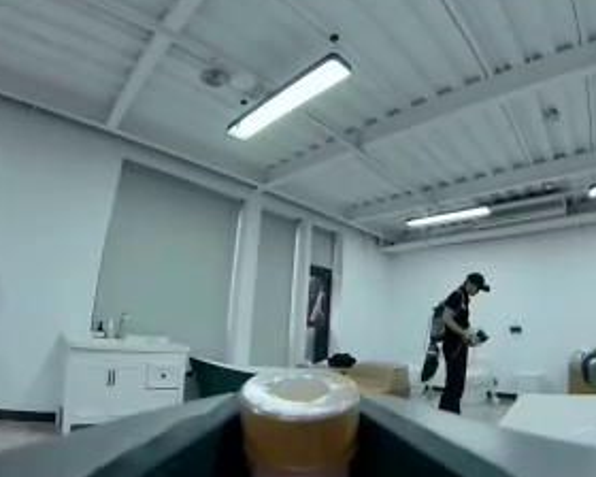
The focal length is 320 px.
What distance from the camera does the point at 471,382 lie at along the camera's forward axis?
3.89 meters

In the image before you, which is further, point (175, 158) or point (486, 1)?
point (175, 158)

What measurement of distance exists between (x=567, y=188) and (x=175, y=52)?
4.51 metres

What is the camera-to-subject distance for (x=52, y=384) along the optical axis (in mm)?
2136

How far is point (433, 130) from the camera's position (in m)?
2.80

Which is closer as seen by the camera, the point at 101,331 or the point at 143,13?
the point at 143,13

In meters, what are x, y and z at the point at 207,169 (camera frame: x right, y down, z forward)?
(-1.031, -0.795, 3.545)

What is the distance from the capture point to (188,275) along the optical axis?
330.7 cm

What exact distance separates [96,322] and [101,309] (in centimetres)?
12.4

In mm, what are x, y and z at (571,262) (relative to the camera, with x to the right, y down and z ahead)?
(3772, 329, 3670)

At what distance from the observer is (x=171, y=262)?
3182 millimetres

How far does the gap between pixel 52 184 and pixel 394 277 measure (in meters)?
5.10

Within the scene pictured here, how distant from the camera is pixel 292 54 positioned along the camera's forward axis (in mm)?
2052

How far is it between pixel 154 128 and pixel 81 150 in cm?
72.0

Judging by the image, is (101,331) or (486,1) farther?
(101,331)

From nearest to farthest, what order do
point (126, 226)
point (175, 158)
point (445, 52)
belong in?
point (445, 52) → point (126, 226) → point (175, 158)

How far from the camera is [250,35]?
6.215ft

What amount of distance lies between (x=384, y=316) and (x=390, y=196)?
2.10m

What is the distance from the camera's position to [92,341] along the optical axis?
6.963 ft

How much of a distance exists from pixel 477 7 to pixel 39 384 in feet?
13.48

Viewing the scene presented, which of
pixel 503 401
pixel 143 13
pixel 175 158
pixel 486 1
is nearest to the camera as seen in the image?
pixel 486 1

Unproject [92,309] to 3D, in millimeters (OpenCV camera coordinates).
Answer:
(-1813, 631, 2510)

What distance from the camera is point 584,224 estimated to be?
361.5cm
